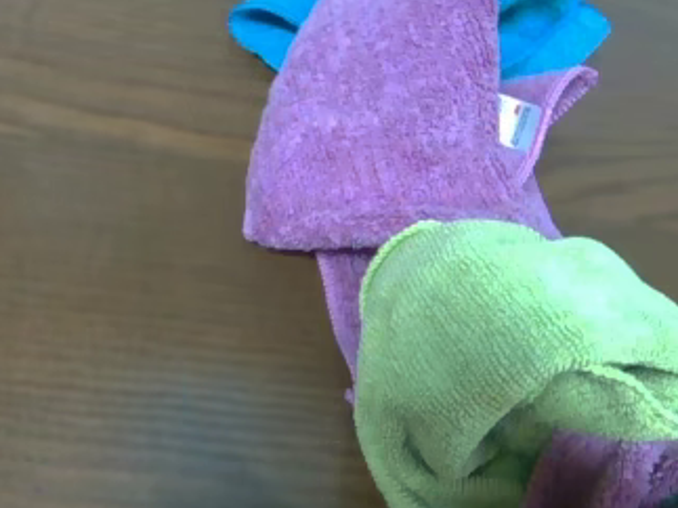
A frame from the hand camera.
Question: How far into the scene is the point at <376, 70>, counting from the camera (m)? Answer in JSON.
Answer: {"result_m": 0.284}

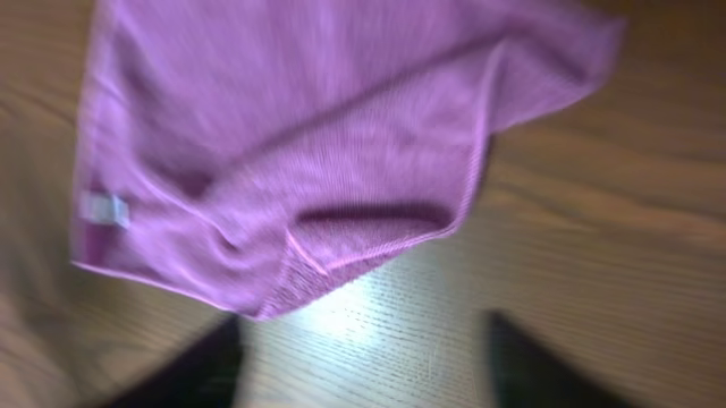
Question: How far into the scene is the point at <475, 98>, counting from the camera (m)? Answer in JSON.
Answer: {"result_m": 0.194}

